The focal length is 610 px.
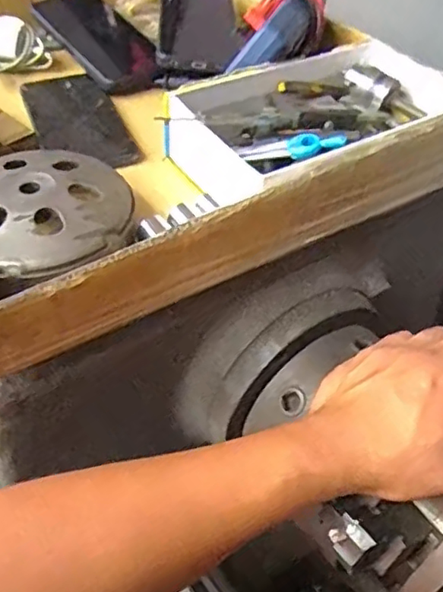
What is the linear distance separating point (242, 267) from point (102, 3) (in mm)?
440

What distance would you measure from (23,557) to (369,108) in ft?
1.425

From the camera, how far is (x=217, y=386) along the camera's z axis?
18.19 inches

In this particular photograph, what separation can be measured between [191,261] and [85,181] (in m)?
0.100

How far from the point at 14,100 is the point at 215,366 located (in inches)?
13.57

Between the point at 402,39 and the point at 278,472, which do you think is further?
the point at 402,39

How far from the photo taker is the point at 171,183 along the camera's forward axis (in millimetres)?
491

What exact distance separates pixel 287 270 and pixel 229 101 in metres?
0.153

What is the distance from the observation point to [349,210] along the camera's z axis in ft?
1.487

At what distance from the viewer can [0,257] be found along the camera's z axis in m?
0.371

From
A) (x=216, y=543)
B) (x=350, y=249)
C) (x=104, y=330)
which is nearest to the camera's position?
(x=216, y=543)

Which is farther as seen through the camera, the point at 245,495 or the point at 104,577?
the point at 245,495

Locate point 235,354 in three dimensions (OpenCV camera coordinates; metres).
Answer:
(0.011, 0.044, 0.456)

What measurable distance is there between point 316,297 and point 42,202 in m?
0.213

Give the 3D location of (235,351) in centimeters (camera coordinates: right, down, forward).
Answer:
(1.0, 4.2, 45.5)

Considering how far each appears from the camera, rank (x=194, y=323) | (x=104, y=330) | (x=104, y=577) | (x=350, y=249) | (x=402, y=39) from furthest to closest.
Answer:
(x=402, y=39)
(x=350, y=249)
(x=194, y=323)
(x=104, y=330)
(x=104, y=577)

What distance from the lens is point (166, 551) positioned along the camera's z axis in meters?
0.306

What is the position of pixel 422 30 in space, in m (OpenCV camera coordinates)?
(0.258, -0.341, 0.805)

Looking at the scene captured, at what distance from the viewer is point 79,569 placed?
0.930 ft

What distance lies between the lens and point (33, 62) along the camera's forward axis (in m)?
0.608

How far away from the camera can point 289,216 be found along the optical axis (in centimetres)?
41.4

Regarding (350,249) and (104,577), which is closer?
(104,577)

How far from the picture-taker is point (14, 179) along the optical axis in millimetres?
409
